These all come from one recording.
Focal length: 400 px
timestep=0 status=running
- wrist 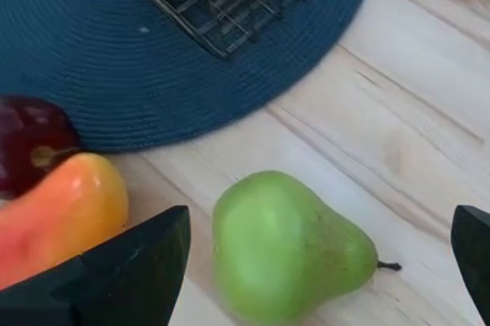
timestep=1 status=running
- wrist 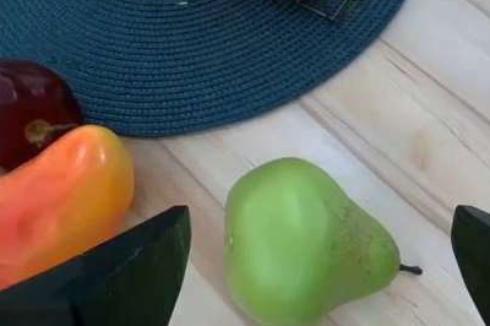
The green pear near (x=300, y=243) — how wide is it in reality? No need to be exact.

7cm

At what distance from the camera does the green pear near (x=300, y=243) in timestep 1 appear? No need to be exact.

16cm

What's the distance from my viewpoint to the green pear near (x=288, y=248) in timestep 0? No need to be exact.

17cm

